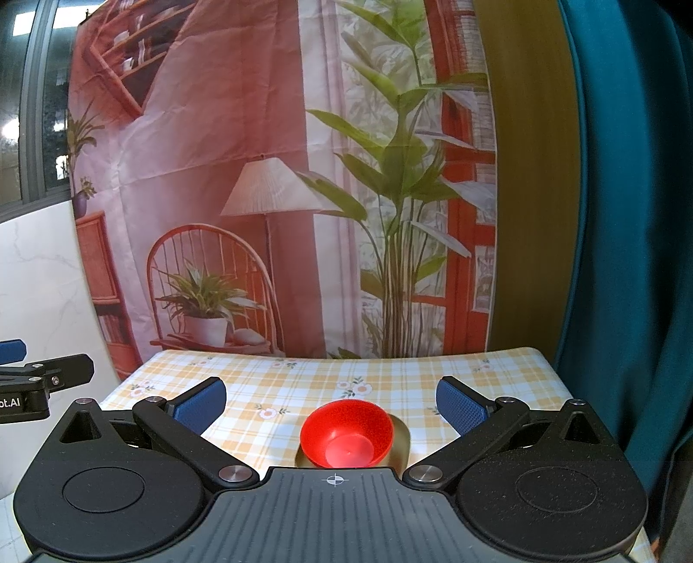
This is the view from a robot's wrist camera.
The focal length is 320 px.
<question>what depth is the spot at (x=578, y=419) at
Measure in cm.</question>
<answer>6.9 cm</answer>
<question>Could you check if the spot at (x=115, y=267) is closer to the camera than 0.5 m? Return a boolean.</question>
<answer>false</answer>
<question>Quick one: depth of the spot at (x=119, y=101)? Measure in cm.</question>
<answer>63.5 cm</answer>
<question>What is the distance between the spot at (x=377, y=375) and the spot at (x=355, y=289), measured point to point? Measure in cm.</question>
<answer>19.8 cm</answer>
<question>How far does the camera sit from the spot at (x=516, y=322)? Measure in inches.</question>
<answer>27.2 in</answer>
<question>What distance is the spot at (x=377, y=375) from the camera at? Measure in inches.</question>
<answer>24.5 in</answer>
